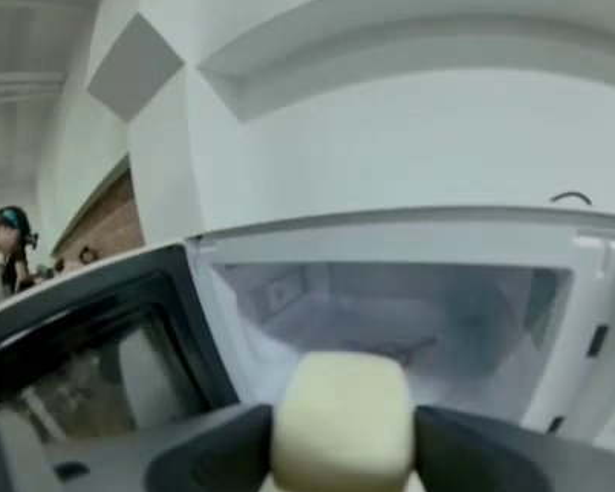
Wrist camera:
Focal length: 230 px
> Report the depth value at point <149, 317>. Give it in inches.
7.5 inches from the camera.
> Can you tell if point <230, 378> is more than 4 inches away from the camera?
Yes
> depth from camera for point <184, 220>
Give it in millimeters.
Around 638 millimeters.
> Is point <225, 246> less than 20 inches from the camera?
Yes
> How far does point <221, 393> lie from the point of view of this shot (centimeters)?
That's 22.6 centimeters.
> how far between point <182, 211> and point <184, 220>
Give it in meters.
It's about 0.026 meters.
